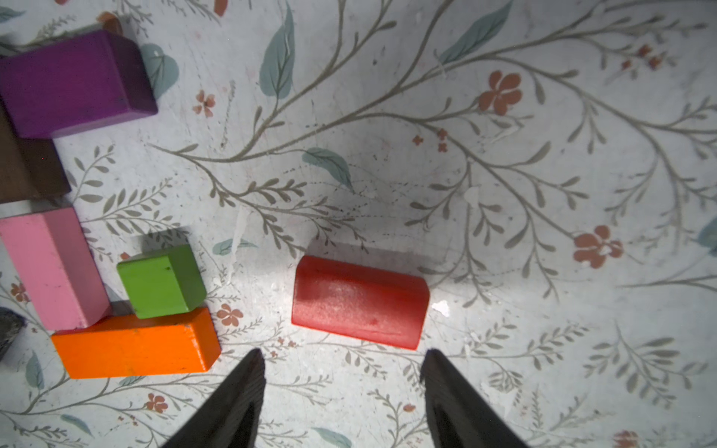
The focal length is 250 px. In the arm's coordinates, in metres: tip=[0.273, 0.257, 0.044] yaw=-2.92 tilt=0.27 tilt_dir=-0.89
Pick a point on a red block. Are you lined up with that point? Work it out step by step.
Red block: pixel (359, 302)
Going straight down, the gripper lands at: (354, 328)
Offset right in the picture ≈ 0.003 m
Offset up in the picture ≈ 0.013 m
Picture right, in the arm's axes = (cos(yaw), sin(yaw)) = (cos(-2.92), sin(-2.92)) = (-0.976, -0.220)
Picture up, in the arm's axes = (-sin(yaw), cos(yaw)) = (0.220, -0.976)
Move = offset right · picture right + offset up · picture up = 0.003 · (-0.976, -0.220) + 0.013 · (0.220, -0.976) = (0.000, -0.013) m
Target = tip + move = (0.273, 0.257) + (0.000, -0.013) = (0.273, 0.244) m
Length of the move = √(0.000² + (-0.013)²) = 0.013 m
Lined up (within 0.02 m)? 0.013 < 0.02, so yes
